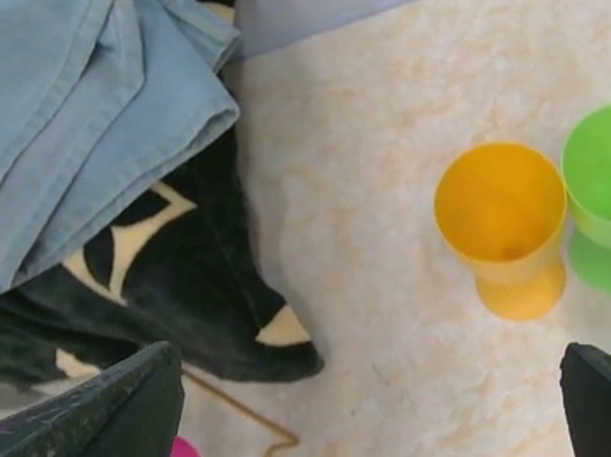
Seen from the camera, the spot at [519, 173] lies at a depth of 0.439 meters.
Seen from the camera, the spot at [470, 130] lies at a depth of 0.616 meters.
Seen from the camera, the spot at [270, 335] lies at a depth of 0.561 meters.
